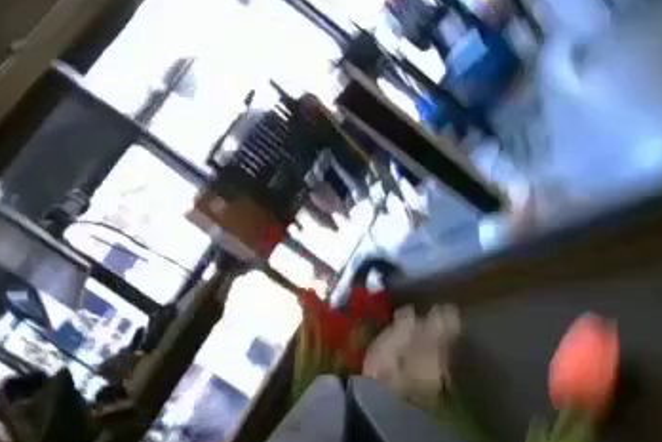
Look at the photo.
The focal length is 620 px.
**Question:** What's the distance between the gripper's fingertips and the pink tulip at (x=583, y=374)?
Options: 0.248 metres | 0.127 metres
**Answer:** 0.248 metres

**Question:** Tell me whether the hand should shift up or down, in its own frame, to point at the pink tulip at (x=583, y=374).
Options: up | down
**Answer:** down

